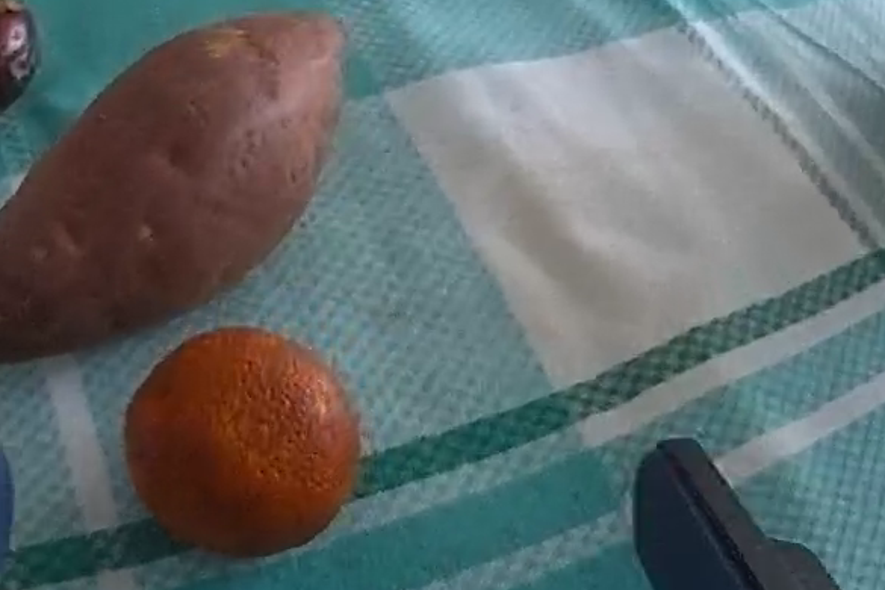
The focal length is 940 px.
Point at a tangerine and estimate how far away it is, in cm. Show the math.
Location: (244, 439)
Endpoints: (123, 442), (362, 442)
Size in the image = 362 - 123 = 239 px
Physical size ~ 3.2 cm
Distance = focal length * physical size / size in the image = 940 * 3.2 / 239 = 12.6 cm
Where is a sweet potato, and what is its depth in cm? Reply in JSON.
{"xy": [138, 186], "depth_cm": 13.5}
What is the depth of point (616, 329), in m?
0.157
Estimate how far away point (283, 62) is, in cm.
15.3
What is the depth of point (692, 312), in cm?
15.9
